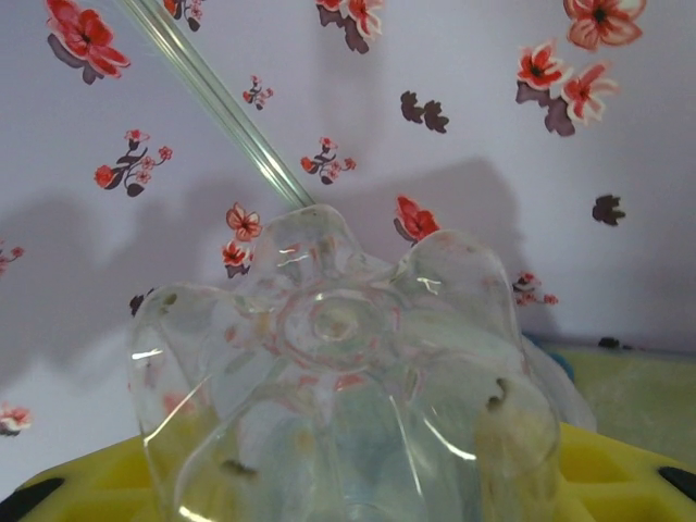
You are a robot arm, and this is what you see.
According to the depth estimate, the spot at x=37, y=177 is 21 inches from the camera.
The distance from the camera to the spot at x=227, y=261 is 28 inches.
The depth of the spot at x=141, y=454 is 3 inches.
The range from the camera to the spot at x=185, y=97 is 26 inches.
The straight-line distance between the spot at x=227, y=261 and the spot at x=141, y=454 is 26 inches.
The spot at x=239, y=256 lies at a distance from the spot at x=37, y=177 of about 12 inches.
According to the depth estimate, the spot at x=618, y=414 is 20 inches from the camera.
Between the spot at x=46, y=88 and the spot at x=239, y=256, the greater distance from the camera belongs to the spot at x=239, y=256.
